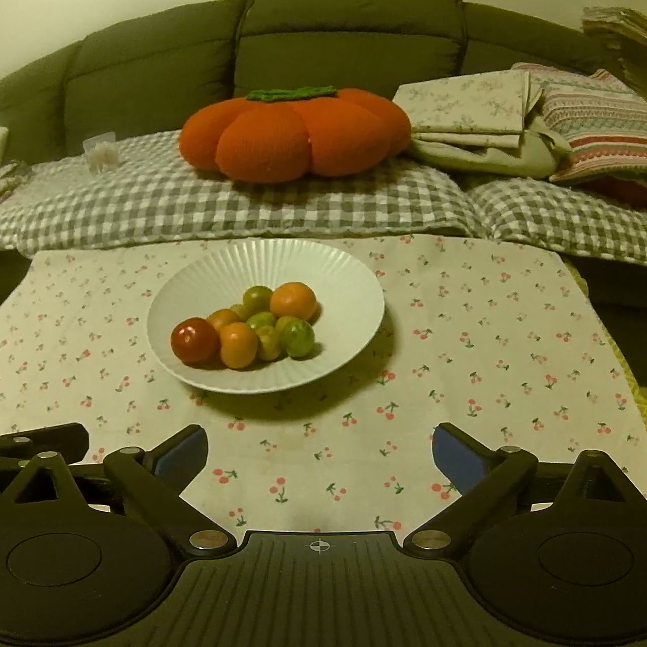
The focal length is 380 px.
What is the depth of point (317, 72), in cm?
77.9
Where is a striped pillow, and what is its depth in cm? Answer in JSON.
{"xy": [613, 129], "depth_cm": 43.4}
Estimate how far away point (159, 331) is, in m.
0.306
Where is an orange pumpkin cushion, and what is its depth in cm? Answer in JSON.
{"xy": [276, 138], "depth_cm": 43.0}
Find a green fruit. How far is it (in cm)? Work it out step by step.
Location: (296, 335)
Edge pixels: (289, 322), (306, 355)
Size in the image = sqrt((306 - 289)**2 + (355 - 322)**2) = 37 px
Real size ~ 2.9 cm
Distance = focal length * real size / size in the image = 380 * 2.9 / 37 = 29.8 cm
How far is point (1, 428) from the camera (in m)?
0.266
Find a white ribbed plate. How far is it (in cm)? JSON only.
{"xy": [214, 283], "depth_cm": 37.5}
